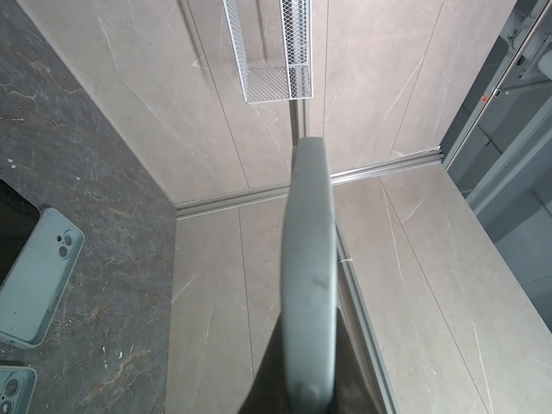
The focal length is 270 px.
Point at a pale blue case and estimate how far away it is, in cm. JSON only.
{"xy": [16, 320], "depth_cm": 29.8}
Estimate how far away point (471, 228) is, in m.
0.85
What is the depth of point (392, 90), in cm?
71.6
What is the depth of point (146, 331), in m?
0.55
